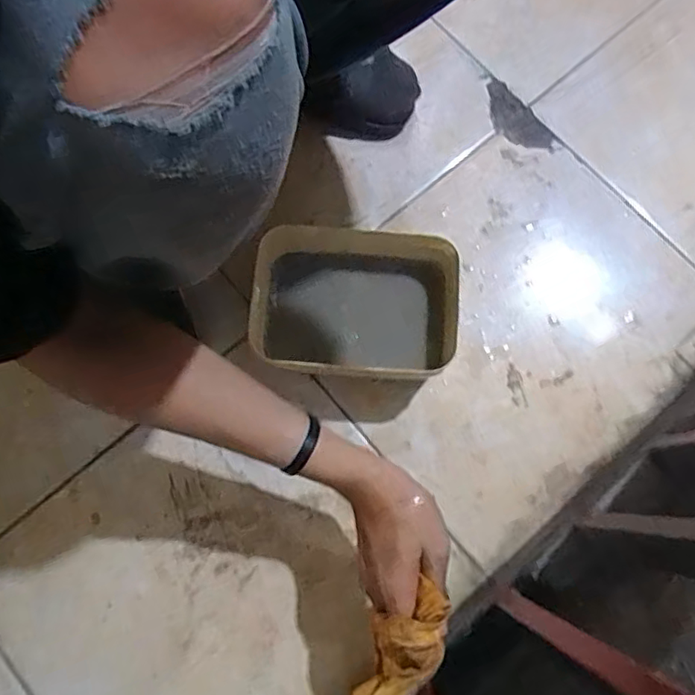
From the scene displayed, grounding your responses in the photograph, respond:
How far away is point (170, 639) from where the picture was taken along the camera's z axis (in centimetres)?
57.7

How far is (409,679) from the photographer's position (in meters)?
0.44

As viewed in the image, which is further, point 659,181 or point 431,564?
point 659,181

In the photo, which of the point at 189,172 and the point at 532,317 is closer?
the point at 189,172

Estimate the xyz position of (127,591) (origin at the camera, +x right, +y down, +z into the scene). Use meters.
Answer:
(-0.217, 0.241, 0.588)

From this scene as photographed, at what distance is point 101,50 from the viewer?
7.77 inches

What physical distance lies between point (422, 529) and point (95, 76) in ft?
1.22

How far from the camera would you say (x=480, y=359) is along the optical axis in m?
0.64

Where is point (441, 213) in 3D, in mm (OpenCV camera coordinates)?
(107, -153, 682)

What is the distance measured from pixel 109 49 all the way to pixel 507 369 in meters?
0.52

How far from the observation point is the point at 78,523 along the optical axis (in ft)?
1.97

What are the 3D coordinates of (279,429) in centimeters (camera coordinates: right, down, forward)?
(-5.1, 6.2, 44.9)

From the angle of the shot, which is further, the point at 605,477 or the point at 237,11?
the point at 605,477

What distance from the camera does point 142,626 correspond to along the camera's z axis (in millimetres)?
581

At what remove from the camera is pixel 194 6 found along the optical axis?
200 millimetres

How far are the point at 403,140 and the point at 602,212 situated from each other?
0.24m

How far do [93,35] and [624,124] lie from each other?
68.6 centimetres

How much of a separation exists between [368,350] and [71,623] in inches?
15.57

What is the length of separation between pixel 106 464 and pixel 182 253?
1.366 ft

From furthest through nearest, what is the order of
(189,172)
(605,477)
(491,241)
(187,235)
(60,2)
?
(491,241)
(605,477)
(187,235)
(189,172)
(60,2)

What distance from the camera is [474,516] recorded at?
0.60 metres

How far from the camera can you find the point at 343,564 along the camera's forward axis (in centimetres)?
59.1

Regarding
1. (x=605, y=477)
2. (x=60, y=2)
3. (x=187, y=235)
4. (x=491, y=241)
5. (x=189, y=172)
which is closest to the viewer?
(x=60, y=2)
